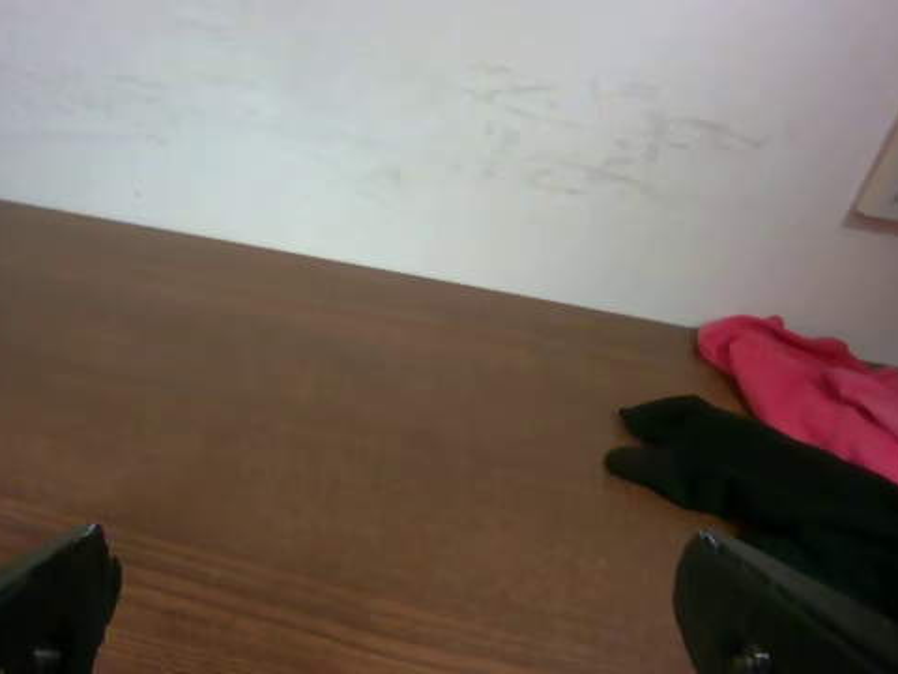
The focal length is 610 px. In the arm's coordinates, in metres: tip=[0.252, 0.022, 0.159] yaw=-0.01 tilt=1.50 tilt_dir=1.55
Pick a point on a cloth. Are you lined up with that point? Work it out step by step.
Cloth: at (825, 515)
Spot straight below the gripper: below the picture
Gap right in the picture ≈ 0.265 m
Gap up in the picture ≈ 0.186 m
Picture right, in the arm's axes = (cos(yaw), sin(yaw)) = (cos(-0.01), sin(-0.01)) = (1.000, -0.010)
Picture up, in the arm's axes = (-sin(yaw), cos(yaw)) = (0.010, 1.000)
Move = gap right × picture right + gap up × picture up = 0.265 × (1.000, -0.010) + 0.186 × (0.010, 1.000) = (0.267, 0.183) m
New position = tip + move = (0.252, 0.022) + (0.267, 0.183) = (0.519, 0.205) m
Length of the move = √(0.267² + 0.183²) = 0.324 m
Lined up (within 0.02 m)? 0.324 ≥ 0.02, so no
